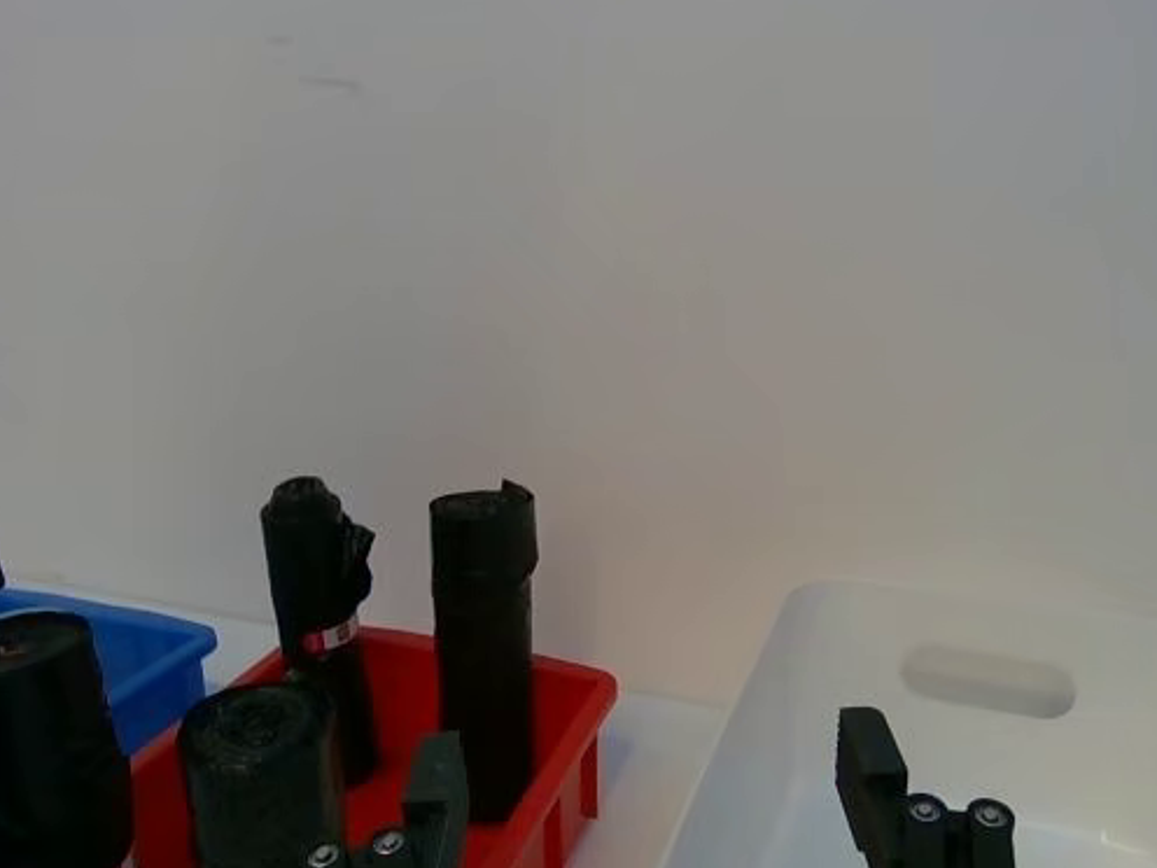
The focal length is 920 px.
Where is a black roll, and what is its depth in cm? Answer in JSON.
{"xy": [481, 528], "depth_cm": 39.9}
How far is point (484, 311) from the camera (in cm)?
51.5
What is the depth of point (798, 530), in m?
0.499
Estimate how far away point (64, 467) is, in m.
0.644
